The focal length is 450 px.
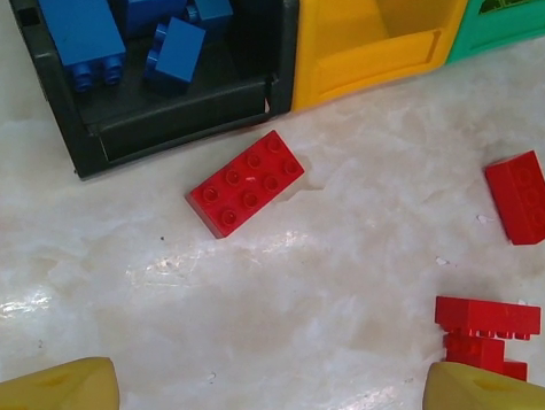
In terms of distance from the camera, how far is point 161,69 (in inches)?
9.15

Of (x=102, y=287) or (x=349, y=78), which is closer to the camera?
(x=102, y=287)

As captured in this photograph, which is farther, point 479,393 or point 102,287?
point 102,287

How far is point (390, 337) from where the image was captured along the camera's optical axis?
0.985ft

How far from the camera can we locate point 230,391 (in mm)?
258

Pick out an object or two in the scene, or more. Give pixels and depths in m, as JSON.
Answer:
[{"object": "flat red brick", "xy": [246, 183], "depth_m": 0.257}]

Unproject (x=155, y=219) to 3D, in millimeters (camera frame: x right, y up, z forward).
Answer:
(-66, -9, 256)

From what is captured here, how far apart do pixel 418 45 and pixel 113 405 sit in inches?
10.54

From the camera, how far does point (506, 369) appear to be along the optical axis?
0.975 feet

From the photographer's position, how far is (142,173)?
25.6cm

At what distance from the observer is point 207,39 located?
0.882 feet

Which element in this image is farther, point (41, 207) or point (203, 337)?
point (203, 337)

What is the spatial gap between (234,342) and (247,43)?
171 millimetres

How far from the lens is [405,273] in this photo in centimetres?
31.1

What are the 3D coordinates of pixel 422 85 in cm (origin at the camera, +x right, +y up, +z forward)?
(11.1, 8.8, 33.6)

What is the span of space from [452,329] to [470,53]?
188mm

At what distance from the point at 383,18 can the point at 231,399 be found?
0.896 ft

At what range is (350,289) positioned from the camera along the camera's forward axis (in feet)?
0.96
